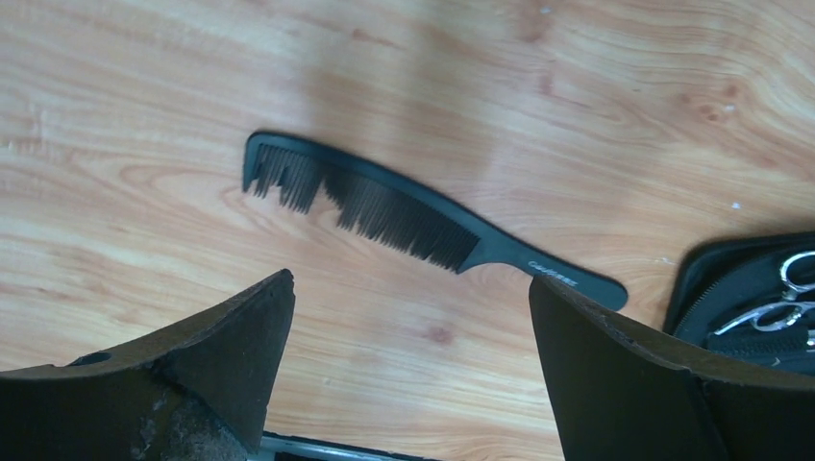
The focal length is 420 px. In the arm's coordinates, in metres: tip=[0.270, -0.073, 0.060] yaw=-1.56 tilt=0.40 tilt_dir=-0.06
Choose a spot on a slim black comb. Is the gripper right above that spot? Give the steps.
Slim black comb: pixel (400, 213)
Where the gripper would land: (408, 219)
Gap right in the picture ≈ -0.004 m
Gap up in the picture ≈ 0.003 m
Picture right, in the arm's axes = (cos(yaw), sin(yaw)) = (cos(-1.56), sin(-1.56)) = (0.011, -1.000)
Picture up, in the arm's axes = (-sin(yaw), cos(yaw)) = (1.000, 0.011)
Move = gap right × picture right + gap up × picture up = -0.004 × (0.011, -1.000) + 0.003 × (1.000, 0.011) = (0.003, 0.004) m
New position = tip + move = (0.270, -0.073) + (0.003, 0.004) = (0.273, -0.069) m
Length of the move = √(0.003² + 0.004²) = 0.005 m
Lined up (within 0.02 m)? 0.005 < 0.02, so yes
